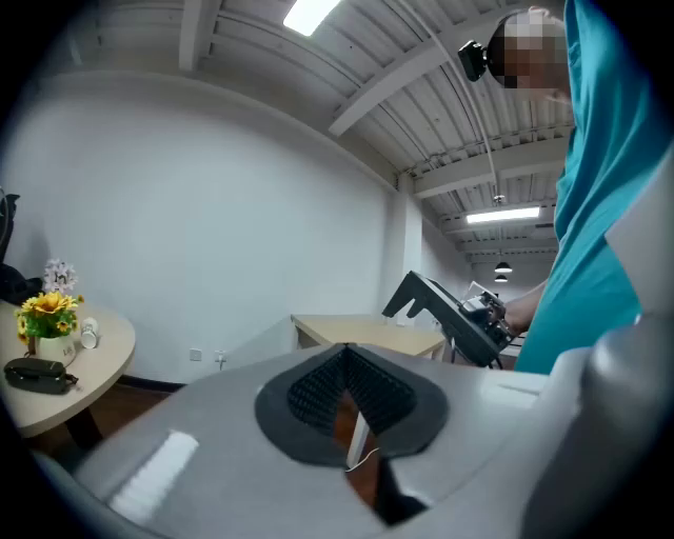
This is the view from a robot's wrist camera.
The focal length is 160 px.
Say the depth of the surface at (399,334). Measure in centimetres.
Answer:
102.3 cm
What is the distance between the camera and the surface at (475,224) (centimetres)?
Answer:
262.1 cm
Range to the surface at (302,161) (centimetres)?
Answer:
127.5 cm
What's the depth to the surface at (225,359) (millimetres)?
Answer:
920 mm
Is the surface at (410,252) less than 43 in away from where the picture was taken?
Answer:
Nope
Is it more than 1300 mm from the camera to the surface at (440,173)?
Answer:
Yep
